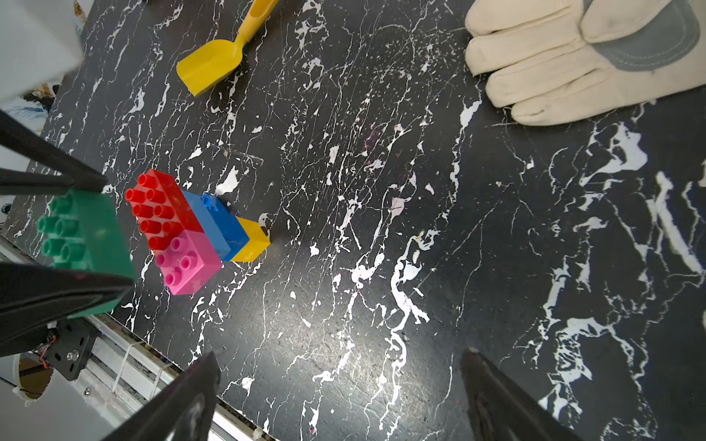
The distance from the camera to the work glove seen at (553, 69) is 21.7 centimetres.
For the fingertips to be even with the yellow toy shovel, the arm must advance 32.4 centimetres.
According to the wrist camera, the work glove sits relative to the claw's center line at 10.5 centimetres up.
